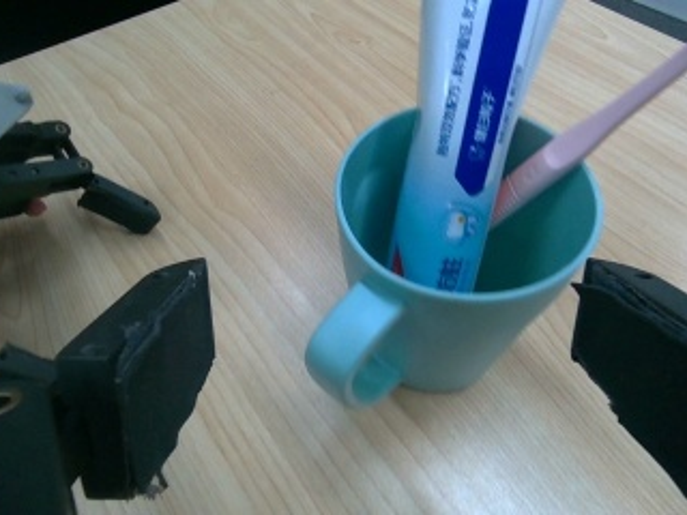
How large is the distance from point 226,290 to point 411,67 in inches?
8.99

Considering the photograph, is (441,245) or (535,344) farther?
(535,344)

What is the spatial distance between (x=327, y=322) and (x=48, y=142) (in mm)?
199

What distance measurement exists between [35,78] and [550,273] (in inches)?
16.39

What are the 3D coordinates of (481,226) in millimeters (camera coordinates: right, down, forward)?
(48, -11, 162)

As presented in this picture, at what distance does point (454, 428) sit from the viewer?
206mm

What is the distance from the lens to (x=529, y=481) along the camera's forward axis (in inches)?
7.57

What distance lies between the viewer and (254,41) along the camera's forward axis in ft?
1.29

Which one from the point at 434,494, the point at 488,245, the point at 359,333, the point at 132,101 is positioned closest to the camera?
the point at 359,333

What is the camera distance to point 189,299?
0.275 ft

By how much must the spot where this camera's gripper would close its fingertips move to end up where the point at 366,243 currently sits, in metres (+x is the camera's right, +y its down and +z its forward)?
(-0.001, -0.012, 0.089)

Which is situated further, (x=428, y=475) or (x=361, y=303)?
(x=428, y=475)

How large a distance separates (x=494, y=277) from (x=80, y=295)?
220 millimetres

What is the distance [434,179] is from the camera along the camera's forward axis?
0.15 metres

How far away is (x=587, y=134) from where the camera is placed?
147mm

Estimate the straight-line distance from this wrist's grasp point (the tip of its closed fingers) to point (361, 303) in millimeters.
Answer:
30

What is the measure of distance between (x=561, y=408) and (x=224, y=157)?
9.71 inches

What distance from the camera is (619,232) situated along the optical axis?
0.26 meters

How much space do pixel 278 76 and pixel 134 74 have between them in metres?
0.12

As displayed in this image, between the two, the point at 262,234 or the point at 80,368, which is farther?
the point at 262,234

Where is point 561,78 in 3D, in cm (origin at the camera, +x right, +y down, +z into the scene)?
(16.4, -13.5, 34.5)

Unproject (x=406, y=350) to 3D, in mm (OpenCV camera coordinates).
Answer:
(24, 35, 174)

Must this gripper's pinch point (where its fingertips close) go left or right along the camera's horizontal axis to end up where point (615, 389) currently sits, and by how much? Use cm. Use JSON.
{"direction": "right", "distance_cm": 3.7}

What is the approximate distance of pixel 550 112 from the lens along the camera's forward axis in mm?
323

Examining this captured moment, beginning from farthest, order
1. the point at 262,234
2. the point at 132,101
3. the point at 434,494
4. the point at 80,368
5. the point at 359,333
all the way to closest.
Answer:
the point at 132,101 → the point at 262,234 → the point at 434,494 → the point at 359,333 → the point at 80,368

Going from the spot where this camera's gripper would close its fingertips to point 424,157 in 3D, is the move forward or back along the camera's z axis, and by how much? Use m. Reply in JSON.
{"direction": "forward", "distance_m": 0.043}

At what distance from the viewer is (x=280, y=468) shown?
201mm
